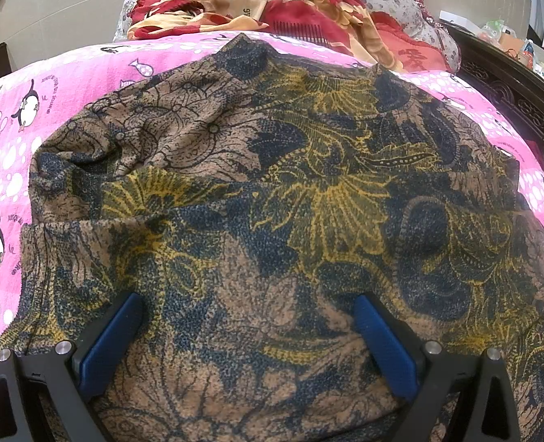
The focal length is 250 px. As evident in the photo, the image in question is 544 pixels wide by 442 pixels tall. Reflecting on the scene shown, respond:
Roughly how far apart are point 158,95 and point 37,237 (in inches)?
4.76

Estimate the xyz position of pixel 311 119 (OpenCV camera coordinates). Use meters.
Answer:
(0.027, -0.066, 0.154)

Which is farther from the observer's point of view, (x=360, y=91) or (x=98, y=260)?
(x=360, y=91)

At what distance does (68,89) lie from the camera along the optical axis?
0.437 ft

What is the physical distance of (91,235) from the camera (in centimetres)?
9.1

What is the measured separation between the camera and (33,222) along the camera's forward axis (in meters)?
0.09

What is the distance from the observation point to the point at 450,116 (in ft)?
0.64

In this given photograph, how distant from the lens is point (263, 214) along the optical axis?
12.4 centimetres

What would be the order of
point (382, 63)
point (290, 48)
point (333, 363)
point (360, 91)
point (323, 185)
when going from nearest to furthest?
1. point (333, 363)
2. point (323, 185)
3. point (360, 91)
4. point (290, 48)
5. point (382, 63)

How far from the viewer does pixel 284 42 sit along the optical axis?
28.3cm

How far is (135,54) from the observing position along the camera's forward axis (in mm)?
152

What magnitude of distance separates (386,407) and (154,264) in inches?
4.83

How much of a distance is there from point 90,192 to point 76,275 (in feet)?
0.16

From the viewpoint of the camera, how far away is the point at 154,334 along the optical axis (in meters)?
0.09

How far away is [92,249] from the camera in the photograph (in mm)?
91

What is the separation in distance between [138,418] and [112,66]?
0.763 ft

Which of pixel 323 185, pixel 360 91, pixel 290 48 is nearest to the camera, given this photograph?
pixel 323 185

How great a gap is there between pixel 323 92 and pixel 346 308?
141 mm

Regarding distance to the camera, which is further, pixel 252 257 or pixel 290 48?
pixel 290 48

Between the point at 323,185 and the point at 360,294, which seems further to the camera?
the point at 323,185

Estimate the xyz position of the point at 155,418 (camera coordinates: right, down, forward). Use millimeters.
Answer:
(-43, 77, 67)

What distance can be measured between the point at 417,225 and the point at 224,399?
0.12 m

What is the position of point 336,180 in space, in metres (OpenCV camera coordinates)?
(0.036, -0.023, 0.136)
